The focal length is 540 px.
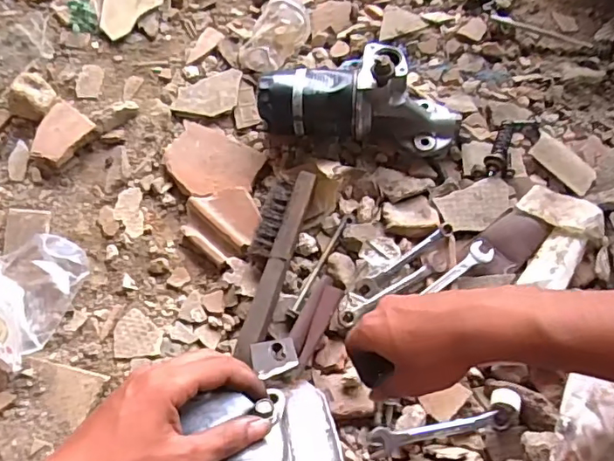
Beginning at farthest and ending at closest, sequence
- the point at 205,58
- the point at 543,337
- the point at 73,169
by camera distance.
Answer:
the point at 205,58, the point at 73,169, the point at 543,337

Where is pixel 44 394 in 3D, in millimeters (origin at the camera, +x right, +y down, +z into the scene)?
(-260, 162, 540)

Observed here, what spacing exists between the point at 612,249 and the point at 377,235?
0.855ft

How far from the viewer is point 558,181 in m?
0.645

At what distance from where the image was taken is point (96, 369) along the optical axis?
55.0cm

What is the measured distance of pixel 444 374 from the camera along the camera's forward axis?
0.372m

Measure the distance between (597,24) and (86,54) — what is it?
69.6 cm

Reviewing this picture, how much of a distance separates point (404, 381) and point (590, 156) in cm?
42.4

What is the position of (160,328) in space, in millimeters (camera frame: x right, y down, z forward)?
(-153, 103, 569)

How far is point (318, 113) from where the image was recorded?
2.001ft

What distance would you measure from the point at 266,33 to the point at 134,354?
43.1 cm

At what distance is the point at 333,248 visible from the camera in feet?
2.000

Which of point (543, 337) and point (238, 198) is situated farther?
point (238, 198)

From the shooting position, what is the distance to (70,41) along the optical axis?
709mm

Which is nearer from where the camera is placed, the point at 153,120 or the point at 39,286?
the point at 39,286

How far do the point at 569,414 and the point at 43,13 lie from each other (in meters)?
0.784

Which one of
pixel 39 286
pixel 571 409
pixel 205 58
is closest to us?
pixel 571 409

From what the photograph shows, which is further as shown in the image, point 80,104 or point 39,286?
point 80,104

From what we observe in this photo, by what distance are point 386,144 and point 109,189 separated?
0.334m

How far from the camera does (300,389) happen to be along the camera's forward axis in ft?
1.473

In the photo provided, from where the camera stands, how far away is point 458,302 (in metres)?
0.363

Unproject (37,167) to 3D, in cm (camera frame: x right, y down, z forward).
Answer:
(-31.2, -7.3, 63.1)

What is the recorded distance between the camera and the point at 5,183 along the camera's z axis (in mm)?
625
